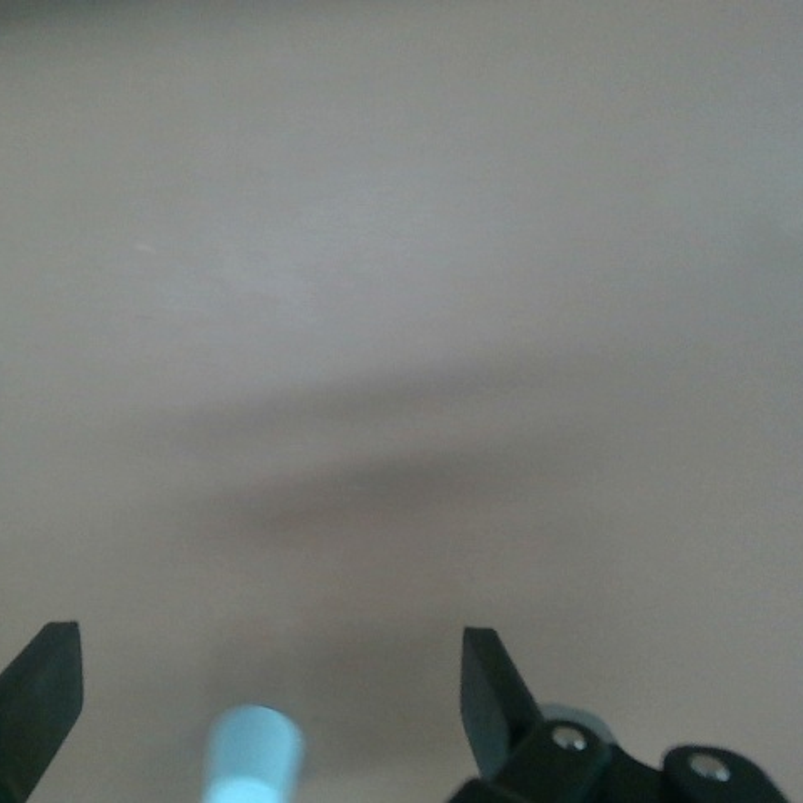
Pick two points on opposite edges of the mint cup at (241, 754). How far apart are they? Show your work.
Actual span ≈ 7.9 cm
Edges: (209, 752), (301, 760)
Span in pixels = √((301 − 209)² + (760 − 752)²) = 92 px
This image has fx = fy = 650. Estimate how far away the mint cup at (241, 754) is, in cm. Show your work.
Depth = focal length × actual span ÷ span in pixels = 650 × 7.9 ÷ 92 = 55.8 cm
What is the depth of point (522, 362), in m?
0.536
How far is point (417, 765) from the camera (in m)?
0.584
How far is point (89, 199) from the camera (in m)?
0.519
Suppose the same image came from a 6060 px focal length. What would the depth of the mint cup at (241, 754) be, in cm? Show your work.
Depth = focal length × actual span ÷ span in pixels = 6060 × 7.9 ÷ 92 = 520.4 cm
